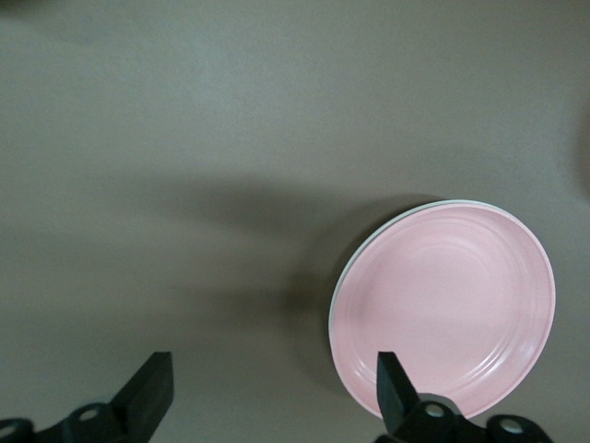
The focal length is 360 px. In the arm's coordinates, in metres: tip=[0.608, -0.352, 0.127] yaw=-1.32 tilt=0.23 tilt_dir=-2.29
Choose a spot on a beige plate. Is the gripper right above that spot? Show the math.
Beige plate: pixel (343, 276)
Where the gripper would land: (263, 257)
Error right in the picture ~ 0.062 m
Error up in the picture ~ -0.014 m
Picture right, in the arm's axes = (cos(yaw), sin(yaw)) = (cos(-1.32), sin(-1.32)) = (0.248, -0.969)
Picture up, in the arm's axes = (-sin(yaw), cos(yaw)) = (0.969, 0.248)
Move = error right * picture right + error up * picture up = 0.062 * (0.248, -0.969) + (-0.014) * (0.969, 0.248) = (0.002, -0.064) m
New position = tip + move = (0.608, -0.352) + (0.002, -0.064) = (0.610, -0.416) m
Distance to move = sqrt(0.002**2 + (-0.064)**2) = 0.064 m
Lined up (within 0.02 m)? 0.064 >= 0.02, so no
